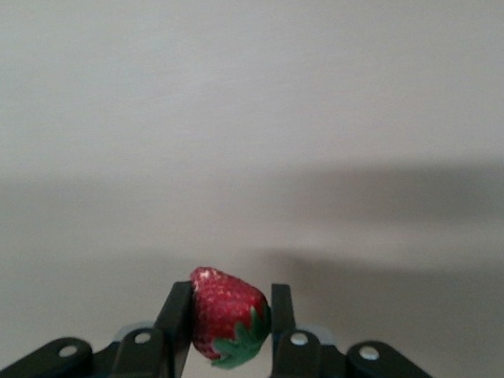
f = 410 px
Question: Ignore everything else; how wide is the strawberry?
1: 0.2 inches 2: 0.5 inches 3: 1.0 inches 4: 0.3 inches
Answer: 3

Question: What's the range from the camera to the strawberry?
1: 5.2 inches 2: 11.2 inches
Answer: 1

